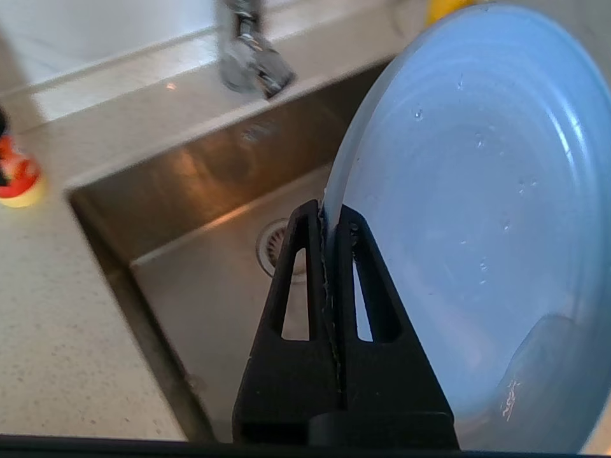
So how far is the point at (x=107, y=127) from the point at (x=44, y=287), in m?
That's roughly 0.201 meters.
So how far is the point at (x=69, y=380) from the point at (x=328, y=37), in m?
That's roughly 0.537 meters.
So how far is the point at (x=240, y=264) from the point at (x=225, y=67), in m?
That's roughly 0.292 meters.
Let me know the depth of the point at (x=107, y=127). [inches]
18.7 inches.
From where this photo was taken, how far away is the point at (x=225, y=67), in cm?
Estimated at 52.2 centimeters.
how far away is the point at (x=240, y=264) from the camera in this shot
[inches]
Roughly 25.7 inches.
